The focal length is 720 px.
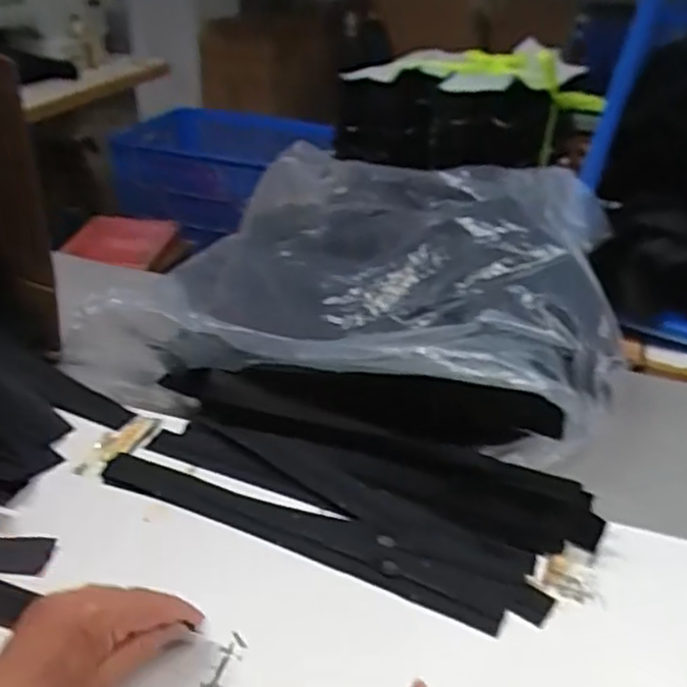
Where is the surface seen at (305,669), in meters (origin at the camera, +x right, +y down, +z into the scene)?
(-0.025, 0.217, 0.482)

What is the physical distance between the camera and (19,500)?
1.941 ft

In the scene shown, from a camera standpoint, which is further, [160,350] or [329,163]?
[329,163]

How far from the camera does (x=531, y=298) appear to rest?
672 mm

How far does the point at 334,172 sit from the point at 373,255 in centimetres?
23.4

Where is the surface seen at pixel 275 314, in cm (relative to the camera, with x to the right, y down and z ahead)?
(-7.2, -3.1, 77.0)

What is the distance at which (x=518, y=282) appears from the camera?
710 mm

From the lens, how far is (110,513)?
1.930 feet

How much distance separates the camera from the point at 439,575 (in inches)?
21.51

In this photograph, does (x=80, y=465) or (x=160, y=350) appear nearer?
(x=80, y=465)

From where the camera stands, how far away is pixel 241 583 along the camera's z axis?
53.6 cm

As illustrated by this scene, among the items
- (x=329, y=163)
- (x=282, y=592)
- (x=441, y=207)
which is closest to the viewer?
(x=282, y=592)

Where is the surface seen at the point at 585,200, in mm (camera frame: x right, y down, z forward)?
(263, -156, 788)

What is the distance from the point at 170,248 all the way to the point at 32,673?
1239 mm

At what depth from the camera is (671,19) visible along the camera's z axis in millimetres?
795

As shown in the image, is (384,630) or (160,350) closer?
(384,630)

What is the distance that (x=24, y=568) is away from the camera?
532mm

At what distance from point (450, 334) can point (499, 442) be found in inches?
4.56

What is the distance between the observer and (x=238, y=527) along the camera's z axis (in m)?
0.582

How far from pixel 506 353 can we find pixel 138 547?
35.6cm

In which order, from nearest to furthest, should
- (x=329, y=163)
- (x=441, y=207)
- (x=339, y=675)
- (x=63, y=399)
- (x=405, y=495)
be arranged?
(x=339, y=675), (x=405, y=495), (x=63, y=399), (x=441, y=207), (x=329, y=163)

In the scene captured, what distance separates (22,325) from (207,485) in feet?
0.970

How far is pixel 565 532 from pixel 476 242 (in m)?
0.323
